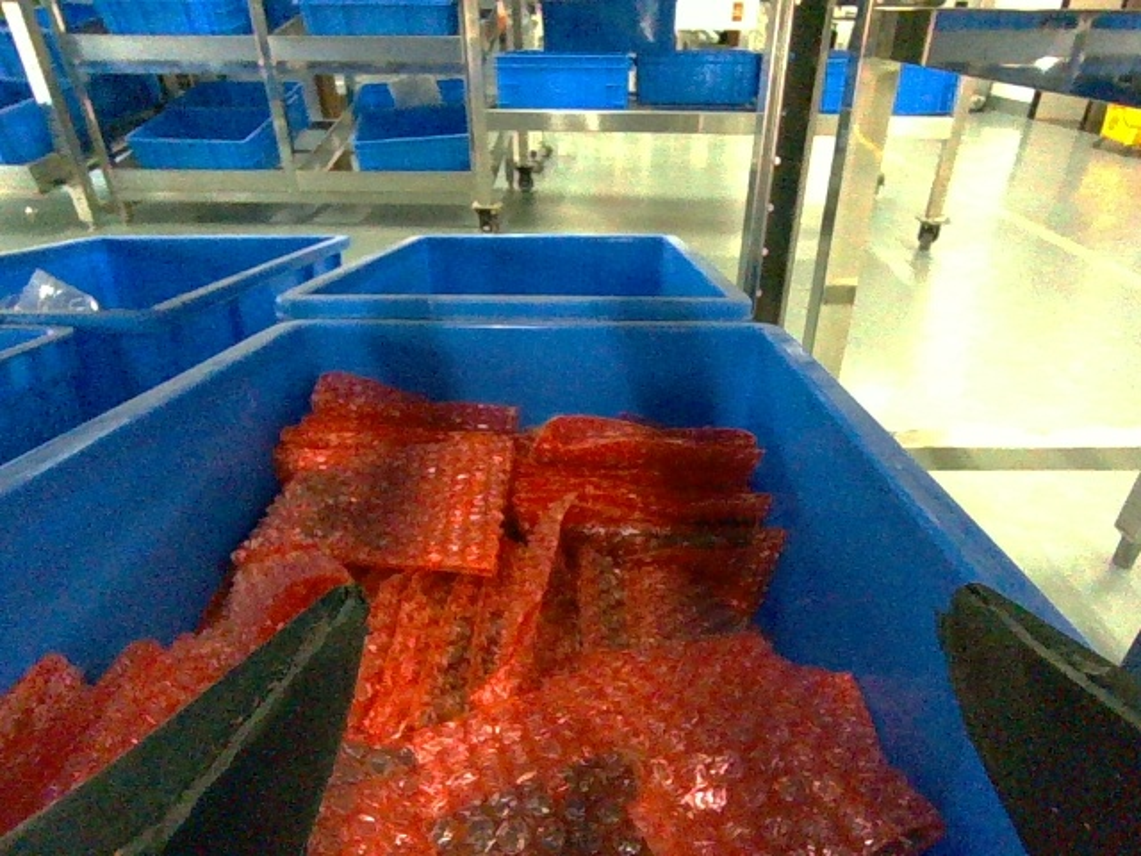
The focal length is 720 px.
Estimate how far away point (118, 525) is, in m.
0.31
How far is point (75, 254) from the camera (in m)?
0.90
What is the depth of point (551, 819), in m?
0.22
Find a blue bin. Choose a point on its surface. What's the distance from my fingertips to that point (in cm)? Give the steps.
Where the fingertips would meet: pixel (645, 605), depth ≈ 10.1 cm
Blue bin: pixel (596, 275), depth ≈ 95.7 cm
Ahead = object depth − fingertip depth = 95.7 − 10.1 = 85.6 cm
Right of the fingertips ≈ 1.0 cm
Down from the fingertips ≈ -24.8 cm
Distance = √(ahead² + right² + down²) = √(85.6² + 1.0² + (-24.8)²) = 89.1 cm
